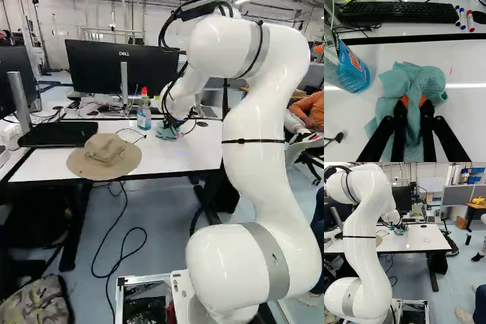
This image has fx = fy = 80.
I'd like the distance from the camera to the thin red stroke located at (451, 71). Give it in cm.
around 23.0 centimetres
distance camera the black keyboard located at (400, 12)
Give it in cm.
around 29.8 centimetres
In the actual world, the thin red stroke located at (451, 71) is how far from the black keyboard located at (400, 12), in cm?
around 27.1 centimetres
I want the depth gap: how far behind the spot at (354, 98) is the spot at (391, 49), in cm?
around 5.9 centimetres
